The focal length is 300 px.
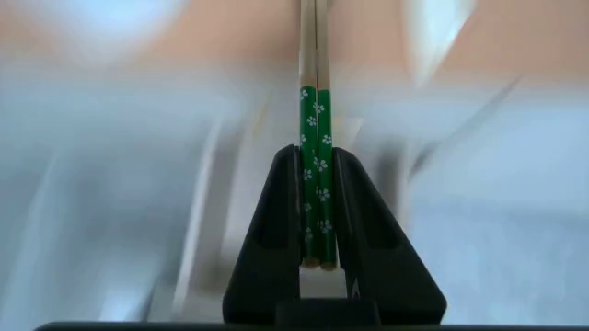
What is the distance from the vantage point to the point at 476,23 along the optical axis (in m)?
0.212

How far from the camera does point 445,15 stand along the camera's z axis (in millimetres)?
213

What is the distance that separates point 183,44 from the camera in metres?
0.239

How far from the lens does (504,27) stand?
214mm
